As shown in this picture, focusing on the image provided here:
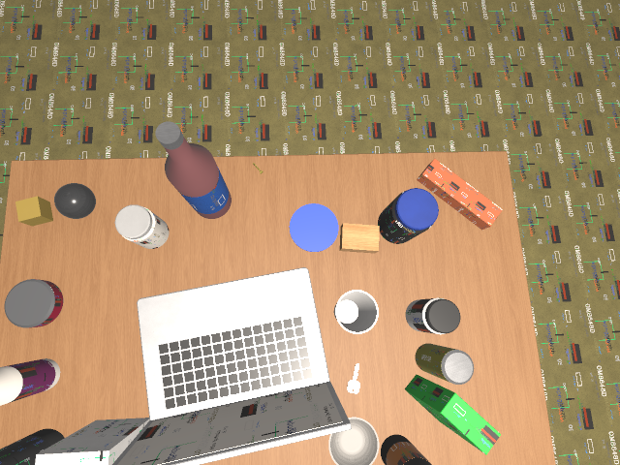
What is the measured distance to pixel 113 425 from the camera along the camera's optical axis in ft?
2.11

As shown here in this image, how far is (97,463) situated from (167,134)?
447 mm

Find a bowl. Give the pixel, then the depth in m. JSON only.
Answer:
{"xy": [355, 444], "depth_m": 0.699}

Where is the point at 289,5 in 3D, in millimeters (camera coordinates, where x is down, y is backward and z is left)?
(-997, -1704, 91)

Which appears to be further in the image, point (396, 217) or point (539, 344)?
point (539, 344)

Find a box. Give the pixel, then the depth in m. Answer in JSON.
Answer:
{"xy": [453, 413], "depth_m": 0.558}

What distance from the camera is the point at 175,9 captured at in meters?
1.67

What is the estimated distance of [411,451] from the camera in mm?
622

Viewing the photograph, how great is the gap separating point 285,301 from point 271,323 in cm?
4.6

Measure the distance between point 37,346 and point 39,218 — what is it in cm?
23.2

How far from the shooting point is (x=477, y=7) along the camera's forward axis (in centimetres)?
176.4

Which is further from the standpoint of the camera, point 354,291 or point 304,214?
point 304,214

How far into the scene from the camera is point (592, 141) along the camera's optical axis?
166.4cm

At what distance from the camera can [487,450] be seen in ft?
1.81

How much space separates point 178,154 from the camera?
0.51 meters

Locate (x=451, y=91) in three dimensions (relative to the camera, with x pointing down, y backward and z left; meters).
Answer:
(-0.606, -1.669, -0.610)

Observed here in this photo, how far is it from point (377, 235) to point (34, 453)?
2.177 ft

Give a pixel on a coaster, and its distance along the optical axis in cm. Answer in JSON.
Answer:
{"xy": [314, 228], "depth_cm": 77.4}

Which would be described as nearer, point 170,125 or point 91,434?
point 170,125

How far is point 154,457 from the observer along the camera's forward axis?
0.52 m
